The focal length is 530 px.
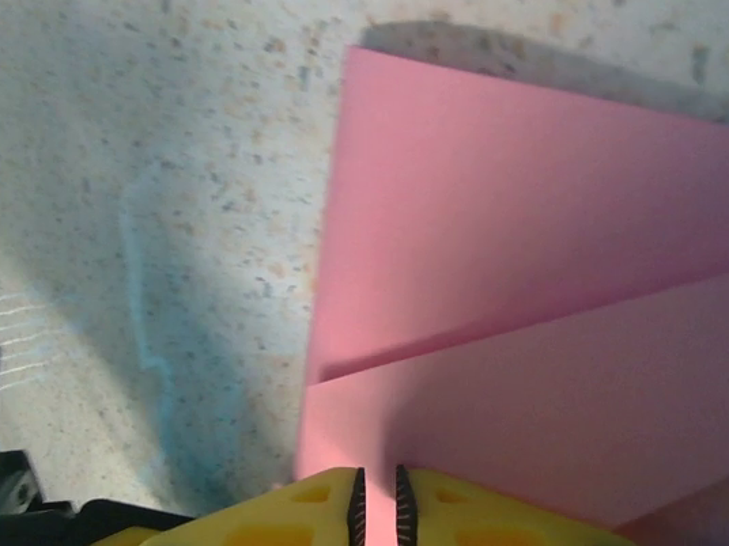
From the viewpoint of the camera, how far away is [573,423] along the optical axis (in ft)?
0.222

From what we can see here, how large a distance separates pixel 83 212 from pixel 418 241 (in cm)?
16.1

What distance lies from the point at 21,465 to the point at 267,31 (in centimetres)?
14.6

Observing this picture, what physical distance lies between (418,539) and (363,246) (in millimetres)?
48

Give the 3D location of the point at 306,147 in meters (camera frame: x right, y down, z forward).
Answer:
(-0.011, -0.024, 0.104)

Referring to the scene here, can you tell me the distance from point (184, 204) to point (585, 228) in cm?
10.9

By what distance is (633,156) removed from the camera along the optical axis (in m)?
0.060

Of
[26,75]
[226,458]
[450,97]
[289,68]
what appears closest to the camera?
[450,97]

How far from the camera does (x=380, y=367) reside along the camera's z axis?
9.2 cm

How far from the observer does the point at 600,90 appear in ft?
0.211

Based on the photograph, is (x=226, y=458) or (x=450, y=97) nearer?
(x=450, y=97)

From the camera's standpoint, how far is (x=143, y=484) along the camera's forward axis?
21.3cm

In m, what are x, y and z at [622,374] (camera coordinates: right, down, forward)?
(0.031, 0.012, 0.063)

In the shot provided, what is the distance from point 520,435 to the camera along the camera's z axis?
7.3cm

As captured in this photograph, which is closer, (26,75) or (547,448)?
(547,448)

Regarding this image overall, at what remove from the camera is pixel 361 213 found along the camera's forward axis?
0.093 meters

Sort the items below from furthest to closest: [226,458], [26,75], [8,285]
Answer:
[8,285] → [26,75] → [226,458]

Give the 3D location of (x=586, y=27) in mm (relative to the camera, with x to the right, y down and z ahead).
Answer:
(27, -29, 64)

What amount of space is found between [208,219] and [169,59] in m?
0.040

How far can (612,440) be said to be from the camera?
0.211 ft

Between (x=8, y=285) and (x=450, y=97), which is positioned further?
(x=8, y=285)

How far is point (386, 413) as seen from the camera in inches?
3.63

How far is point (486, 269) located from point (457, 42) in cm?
3.3
